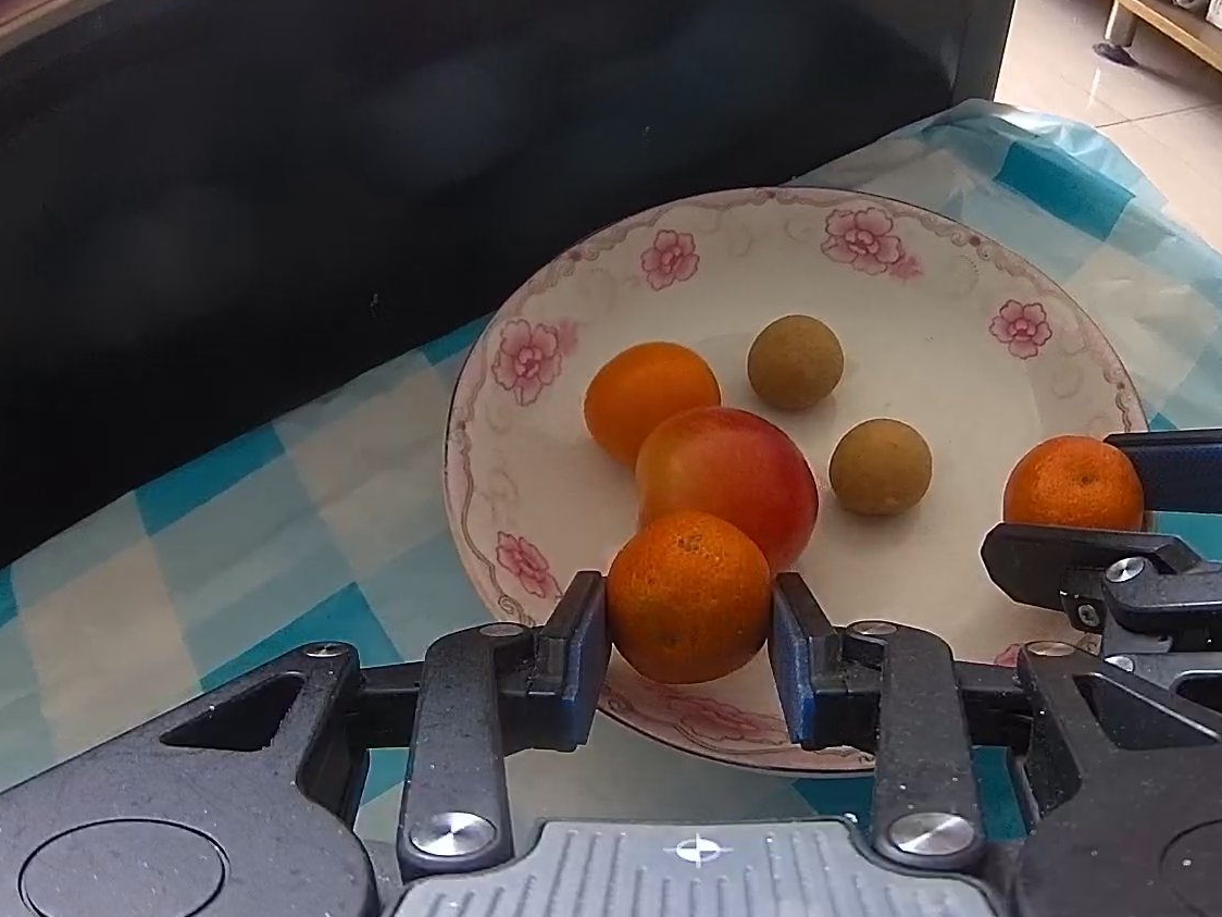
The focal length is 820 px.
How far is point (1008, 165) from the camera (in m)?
0.295
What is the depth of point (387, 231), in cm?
22.0
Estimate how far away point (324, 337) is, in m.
0.227
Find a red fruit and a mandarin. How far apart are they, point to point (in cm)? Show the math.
Red fruit: at (727, 472), depth ≈ 15.9 cm
Mandarin: at (689, 594), depth ≈ 12.9 cm
Difference in the image plane ≈ 1.9 cm
Depth difference = 15.9 - 12.9 = 3.0 cm
Total distance = sqrt(difference in the image plane^2 + depth difference^2) = sqrt(1.9^2 + 3.0^2) = 3.6 cm
